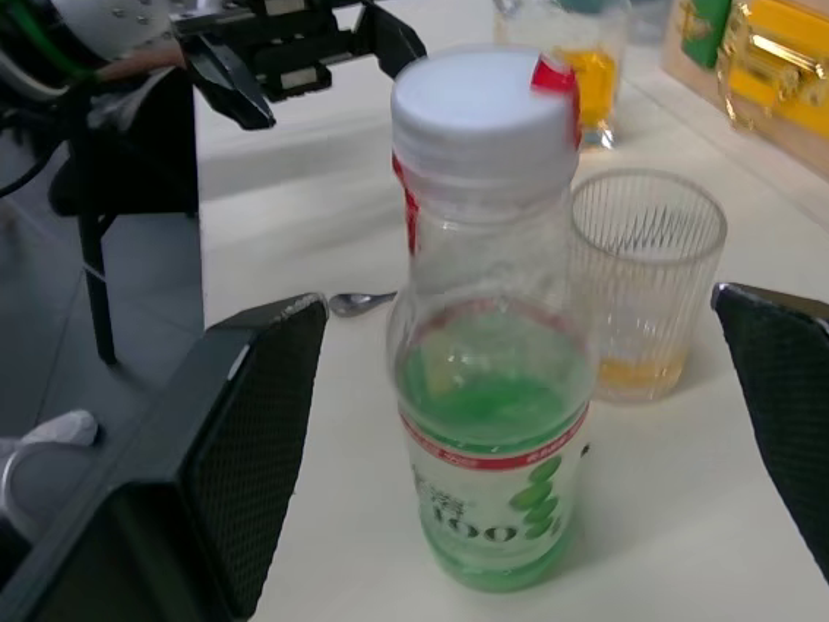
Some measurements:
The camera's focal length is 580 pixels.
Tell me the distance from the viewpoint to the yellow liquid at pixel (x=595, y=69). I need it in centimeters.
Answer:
Roughly 40.4cm.
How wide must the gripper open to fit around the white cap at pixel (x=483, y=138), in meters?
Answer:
Roughly 0.037m.
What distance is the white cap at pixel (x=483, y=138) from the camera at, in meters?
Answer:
Roughly 0.108m.
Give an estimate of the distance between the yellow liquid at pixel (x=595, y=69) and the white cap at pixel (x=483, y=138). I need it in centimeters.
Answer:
Roughly 33.0cm.
